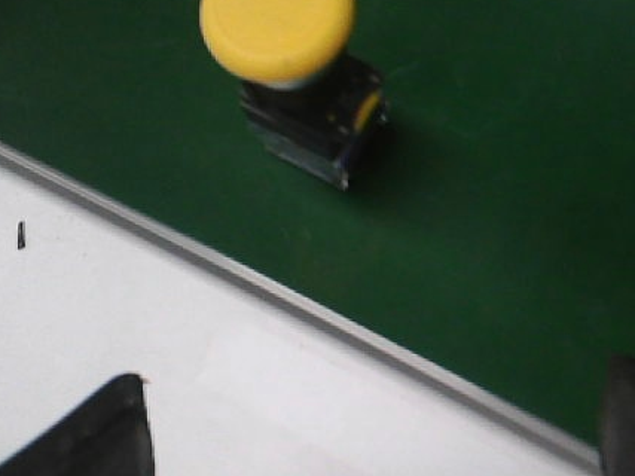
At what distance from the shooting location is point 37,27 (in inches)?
11.16

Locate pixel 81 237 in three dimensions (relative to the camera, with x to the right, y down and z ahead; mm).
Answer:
(-103, 0, 331)

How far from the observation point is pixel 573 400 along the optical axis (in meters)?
0.21

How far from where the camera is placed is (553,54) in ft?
0.80

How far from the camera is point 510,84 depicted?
24.4 cm

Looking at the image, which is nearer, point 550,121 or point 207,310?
point 550,121

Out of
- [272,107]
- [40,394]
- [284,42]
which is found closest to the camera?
[284,42]

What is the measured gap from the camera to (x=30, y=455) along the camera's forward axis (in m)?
0.09

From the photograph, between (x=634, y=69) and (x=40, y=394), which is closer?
(x=634, y=69)

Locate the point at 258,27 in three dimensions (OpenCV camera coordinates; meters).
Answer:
(-0.014, -0.049, 0.172)

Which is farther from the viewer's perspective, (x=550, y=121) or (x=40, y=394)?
(x=40, y=394)

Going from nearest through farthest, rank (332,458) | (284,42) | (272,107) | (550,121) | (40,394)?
(284,42) < (272,107) < (550,121) < (332,458) < (40,394)

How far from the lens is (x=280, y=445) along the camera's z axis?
0.946 ft

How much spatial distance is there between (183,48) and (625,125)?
157mm

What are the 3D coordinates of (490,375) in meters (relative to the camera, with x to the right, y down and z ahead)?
(0.051, 0.041, 0.216)

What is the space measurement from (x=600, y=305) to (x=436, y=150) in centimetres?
7.1

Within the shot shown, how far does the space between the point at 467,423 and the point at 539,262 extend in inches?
3.33

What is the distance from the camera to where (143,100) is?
0.871ft

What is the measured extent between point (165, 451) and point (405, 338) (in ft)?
0.41

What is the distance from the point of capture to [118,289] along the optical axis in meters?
0.32

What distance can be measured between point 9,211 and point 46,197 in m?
0.02

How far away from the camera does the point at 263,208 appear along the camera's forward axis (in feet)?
0.80

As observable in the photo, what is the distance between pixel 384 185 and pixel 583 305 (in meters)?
0.07
